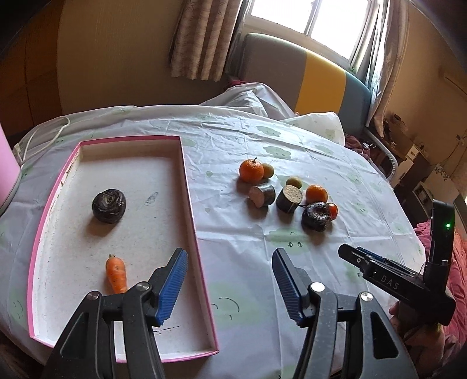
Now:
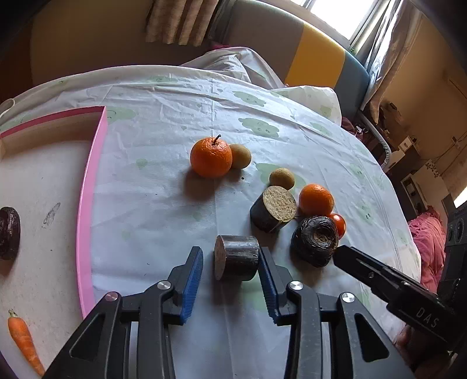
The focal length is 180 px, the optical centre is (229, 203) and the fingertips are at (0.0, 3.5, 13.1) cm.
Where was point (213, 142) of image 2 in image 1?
[253, 161]
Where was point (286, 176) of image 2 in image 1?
[296, 181]
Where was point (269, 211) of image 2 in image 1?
[286, 197]
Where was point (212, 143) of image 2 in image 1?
[252, 162]
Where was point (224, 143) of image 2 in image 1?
[258, 162]
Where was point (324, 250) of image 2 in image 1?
[322, 219]
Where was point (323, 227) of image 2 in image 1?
[320, 207]
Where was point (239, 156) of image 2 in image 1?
[267, 170]
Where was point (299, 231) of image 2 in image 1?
[305, 210]
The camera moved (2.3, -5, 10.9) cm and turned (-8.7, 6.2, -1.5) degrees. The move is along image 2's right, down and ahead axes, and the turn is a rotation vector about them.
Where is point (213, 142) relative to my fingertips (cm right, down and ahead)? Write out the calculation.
Match in image 1: (253, 161)
Lens distortion: small
With the camera's turn undone = (253, 161) rotated by (8.7, -6.2, 1.5) degrees = (236, 132)
Disparity in x = 236 - 213 = 23 px
Pixels from centre = 236 - 229 = 7 px
Depth = (focal length · move right - pixels from centre · move ahead) / disparity = (180 · 2.3 - 7 · 10.9) / 23 = (414 - 76.3) / 23 = 337.7 / 23 = 14.7 cm
Right of the camera ≈ -1.4 cm
Down from the camera ≈ -5.2 cm
From the fingertips = (right, down, depth) - fingertips = (-1.4, -5.2, 14.7) - (0.0, 3.5, 13.1) = (-1.4, -8.7, 1.6) cm
Between the fingers? no
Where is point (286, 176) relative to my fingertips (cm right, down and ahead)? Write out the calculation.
Match in image 1: (296, 181)
Lens distortion: small
With the camera's turn undone = (296, 181) rotated by (8.7, -6.2, 1.5) degrees = (277, 155)
Disparity in y = 155 - 176 = -21 px
Pixels from centre = 155 - 203 = -48 px
Depth = (focal length · move down - pixels from centre · move ahead) / disparity = (180 · (-5) - (-48) · 10.9) / (-21) = (-900 - (-523.2)) / (-21) = -376.8 / (-21) = 17.9 cm
Right of the camera ≈ 5.9 cm
Down from the camera ≈ -2.8 cm
From the fingertips = (right, down, depth) - fingertips = (5.9, -2.8, 17.9) - (0.0, 3.5, 13.1) = (5.9, -6.3, 4.8) cm
Between the fingers? no
